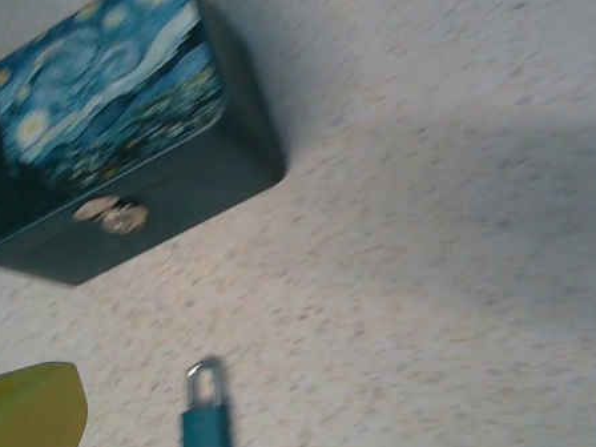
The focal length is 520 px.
Out of the point at column 568, row 430 and the padlock at column 206, row 429, the one further from the camera is the padlock at column 206, row 429.
From the camera's viewpoint, the closer of the point at column 288, row 429 and the point at column 438, row 13 is the point at column 288, row 429.
The straight-line distance between the padlock at column 206, row 429 and the point at column 288, row 429 is 40 mm.
The point at column 294, row 254 is at a depth of 286 mm.
From the camera's viewpoint, the farther of the point at column 148, row 365 and the point at column 531, row 71 is the point at column 148, row 365.
The point at column 248, row 36 sits 354 mm from the camera.
